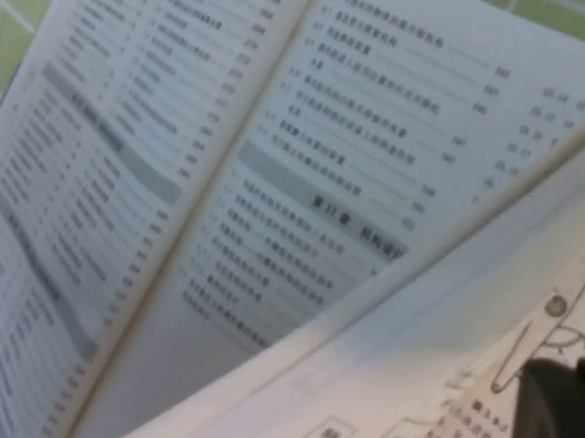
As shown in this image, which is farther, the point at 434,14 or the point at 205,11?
the point at 205,11

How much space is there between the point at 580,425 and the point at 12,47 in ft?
1.22

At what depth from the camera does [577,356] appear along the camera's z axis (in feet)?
0.57

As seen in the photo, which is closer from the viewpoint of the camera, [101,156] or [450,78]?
[450,78]

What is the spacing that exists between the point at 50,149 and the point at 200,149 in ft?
0.37

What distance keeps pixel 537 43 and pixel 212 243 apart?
12.2cm

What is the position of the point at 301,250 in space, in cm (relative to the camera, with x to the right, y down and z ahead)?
(0.3, 1.0, 23.0)

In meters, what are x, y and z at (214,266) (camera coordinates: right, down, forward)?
(-0.027, 0.017, 0.248)

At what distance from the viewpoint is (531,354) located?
183 mm

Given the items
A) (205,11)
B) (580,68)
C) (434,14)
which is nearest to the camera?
(580,68)

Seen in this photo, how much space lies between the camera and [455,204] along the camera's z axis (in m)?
0.20

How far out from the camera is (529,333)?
184mm

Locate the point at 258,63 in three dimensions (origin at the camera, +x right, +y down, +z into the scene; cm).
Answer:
(-1.2, -5.6, 26.0)

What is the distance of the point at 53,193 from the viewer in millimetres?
325

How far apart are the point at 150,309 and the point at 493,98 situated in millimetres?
141

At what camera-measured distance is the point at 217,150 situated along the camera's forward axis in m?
0.26

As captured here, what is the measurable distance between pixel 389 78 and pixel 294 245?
61 millimetres

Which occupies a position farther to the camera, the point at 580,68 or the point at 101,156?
the point at 101,156

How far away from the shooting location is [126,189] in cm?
28.2

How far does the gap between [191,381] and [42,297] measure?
0.10m

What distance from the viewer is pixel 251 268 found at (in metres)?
0.24

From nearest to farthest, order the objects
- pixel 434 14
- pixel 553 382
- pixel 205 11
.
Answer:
pixel 553 382 < pixel 434 14 < pixel 205 11

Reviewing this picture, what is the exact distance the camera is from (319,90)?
242 mm
